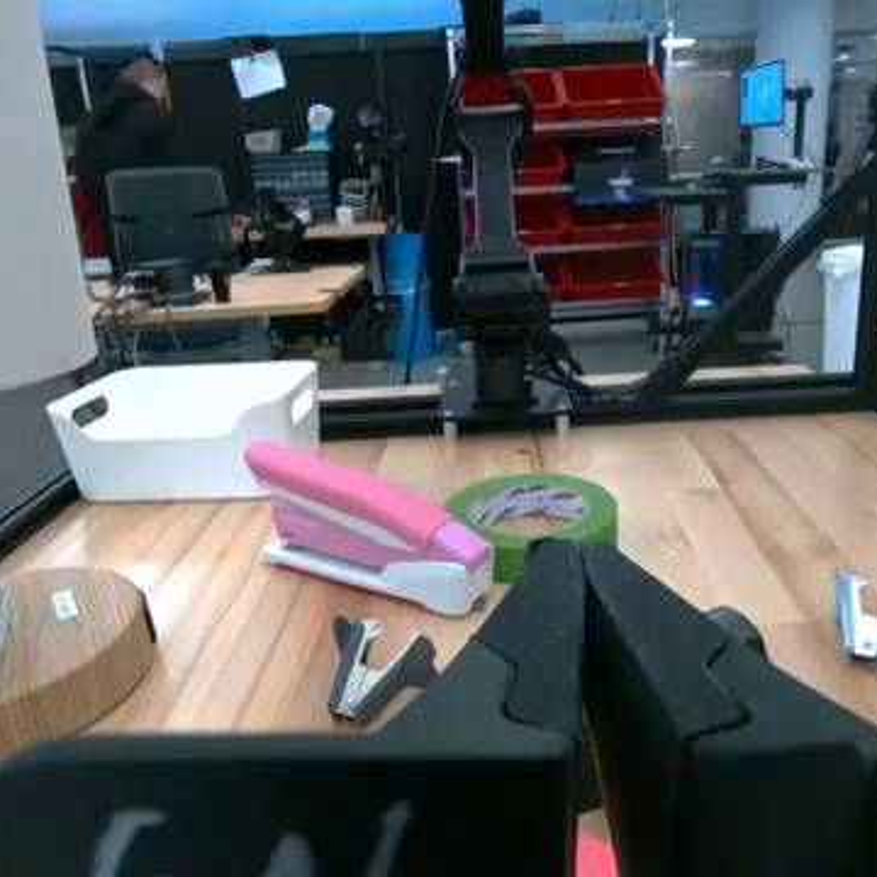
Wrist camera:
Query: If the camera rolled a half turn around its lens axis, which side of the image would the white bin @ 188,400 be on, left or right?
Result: right
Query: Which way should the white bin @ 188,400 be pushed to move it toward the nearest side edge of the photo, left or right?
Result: left
